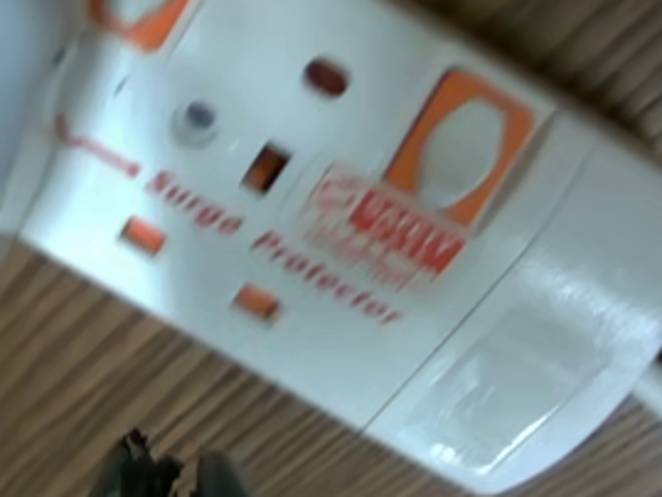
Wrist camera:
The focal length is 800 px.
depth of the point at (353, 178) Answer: Roughly 5 in
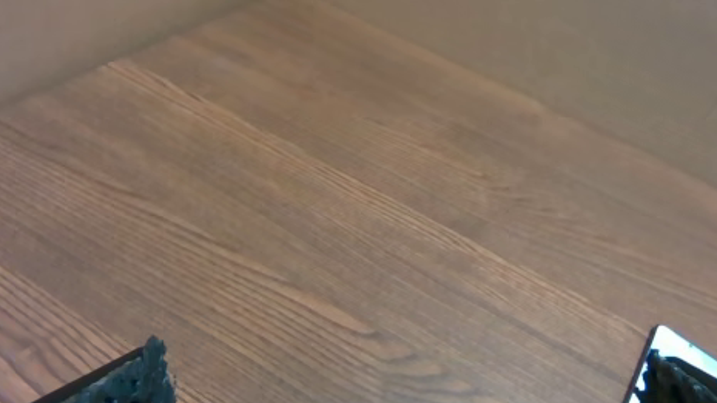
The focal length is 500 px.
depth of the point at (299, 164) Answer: Roughly 23 in
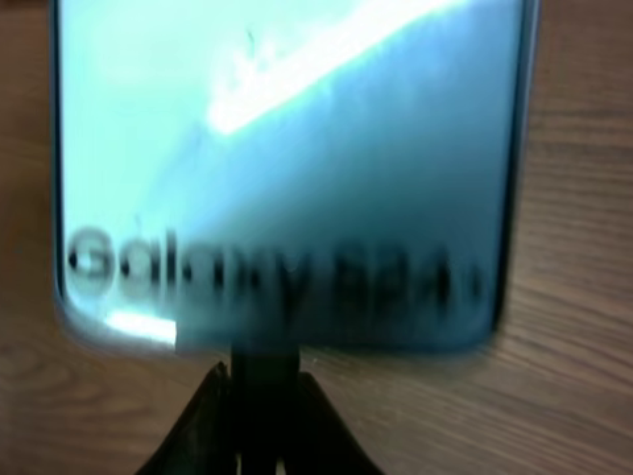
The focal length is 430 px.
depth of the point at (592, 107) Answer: Roughly 12 in
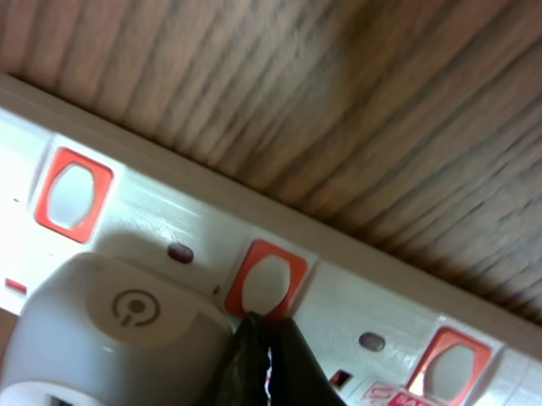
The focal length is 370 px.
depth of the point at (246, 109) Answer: Roughly 4 in
